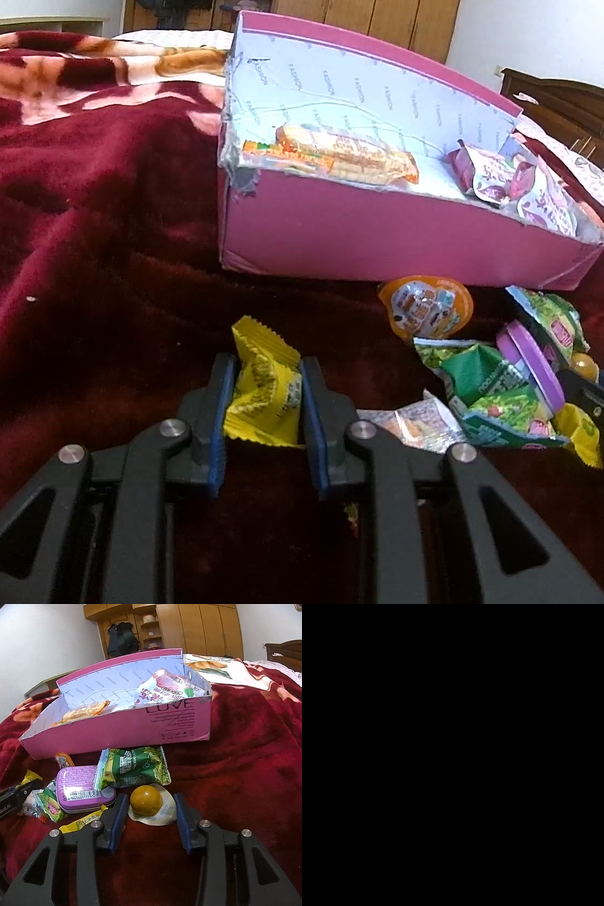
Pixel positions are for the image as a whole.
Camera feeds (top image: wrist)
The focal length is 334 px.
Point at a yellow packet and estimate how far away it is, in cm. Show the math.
Location: (263, 389)
Opposite edges: (237, 379), (301, 385)
Span in the image = sqrt((301 - 237)^2 + (385 - 379)^2) = 64 px
Physical span: about 2.1 cm
Distance from the camera = focal length * physical span / span in the image = 334 * 2.1 / 64 = 11.0 cm
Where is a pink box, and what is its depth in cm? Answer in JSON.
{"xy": [385, 240], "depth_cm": 12.0}
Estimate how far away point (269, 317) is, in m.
0.128
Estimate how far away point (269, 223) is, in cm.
11.3
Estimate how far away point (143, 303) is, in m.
0.112
